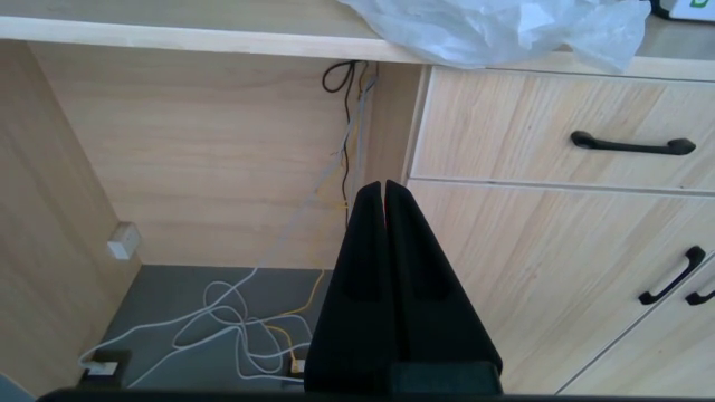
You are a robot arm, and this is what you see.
Query: Is pixel (502, 45) farther from the camera than pixel (341, 82), or is it the other way around? Reply in plain English.
Result: The more distant is pixel (341, 82).
Query: How far off is pixel (125, 332) from whoever took this picture? (in millimetres) Reply in plain English.
Result: It's roughly 1065 mm from the lens.
Query: Can you tell if pixel (241, 359) is more than 400 mm away from the camera? Return a boolean.
Result: True
Query: Quick one: how much further out is pixel (666, 223) than pixel (569, 74)? (in millimetres) Reply in plain English.
Result: 137 mm.
Query: Find the distance between pixel (145, 95) and the camera. (in millimetres) Reply in plain English.
Result: 842 mm.
Query: What distance is there between pixel (241, 359) and pixel (569, 74)? (in millimetres) Reply in plain English.
Result: About 1019 mm apart.
Query: From pixel (502, 45), how far is pixel (666, 223)? (in millimetres) Reply in plain English.
Result: Close to 387 mm.
